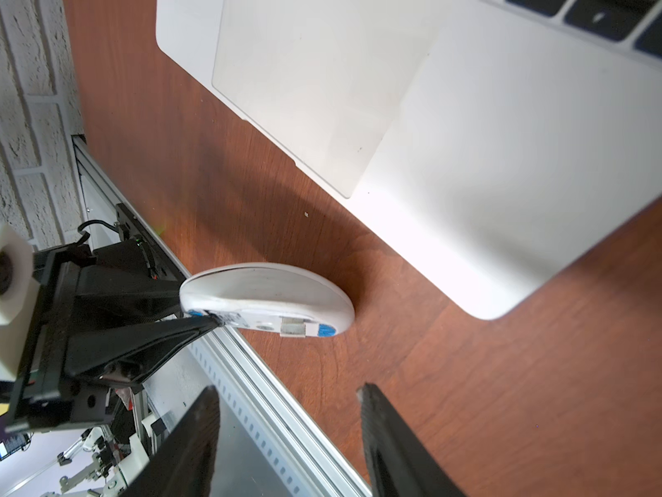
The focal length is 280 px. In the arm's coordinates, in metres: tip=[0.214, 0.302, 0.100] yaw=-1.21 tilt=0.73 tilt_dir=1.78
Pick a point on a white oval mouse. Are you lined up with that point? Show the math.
White oval mouse: pixel (258, 295)
Spot straight below the gripper: (401, 294)
Offset right in the image: about -0.057 m
Offset up in the image: about 0.002 m
Image right, in the arm's axes = (cos(yaw), sin(yaw)) = (cos(-1.21), sin(-1.21)) = (0.353, -0.936)
Image up, in the arm's axes = (-sin(yaw), cos(yaw)) = (0.936, 0.353)
Move = offset right * image right + offset up * image up = -0.057 * (0.353, -0.936) + 0.002 * (0.936, 0.353) = (-0.018, 0.054) m
Goal = tip + move = (0.214, 0.302) + (-0.018, 0.054) = (0.196, 0.356) m
Length of the move = sqrt((-0.018)^2 + 0.054^2) = 0.057 m
Lined up (within 0.02 m)? 0.057 >= 0.02, so no
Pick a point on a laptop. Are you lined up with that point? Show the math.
Laptop: pixel (528, 126)
Spot straight below the gripper: (401, 294)
Offset right in the image: about 0.039 m
Offset up in the image: about 0.083 m
Image right, in the arm's axes = (cos(yaw), sin(yaw)) = (cos(-1.21), sin(-1.21)) = (0.353, -0.936)
Image up, in the arm's axes = (-sin(yaw), cos(yaw)) = (0.936, 0.353)
Move = offset right * image right + offset up * image up = 0.039 * (0.353, -0.936) + 0.083 * (0.936, 0.353) = (0.091, -0.007) m
Goal = tip + move = (0.214, 0.302) + (0.091, -0.007) = (0.305, 0.295) m
Length of the move = sqrt(0.091^2 + (-0.007)^2) = 0.091 m
Lined up (within 0.02 m)? 0.091 >= 0.02, so no
